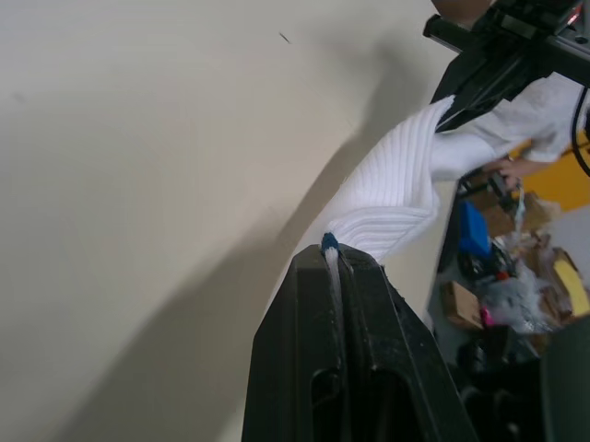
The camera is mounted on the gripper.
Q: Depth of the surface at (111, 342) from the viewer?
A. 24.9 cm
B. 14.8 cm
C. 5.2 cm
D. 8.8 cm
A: D.
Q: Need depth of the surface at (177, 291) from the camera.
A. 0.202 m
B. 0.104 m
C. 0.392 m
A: B.
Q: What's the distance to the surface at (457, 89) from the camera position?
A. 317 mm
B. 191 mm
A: B.
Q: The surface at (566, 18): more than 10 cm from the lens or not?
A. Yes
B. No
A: A.
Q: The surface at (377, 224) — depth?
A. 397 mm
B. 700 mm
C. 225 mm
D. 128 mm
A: D.
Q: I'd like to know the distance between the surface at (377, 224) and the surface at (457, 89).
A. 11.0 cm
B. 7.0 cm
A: A.
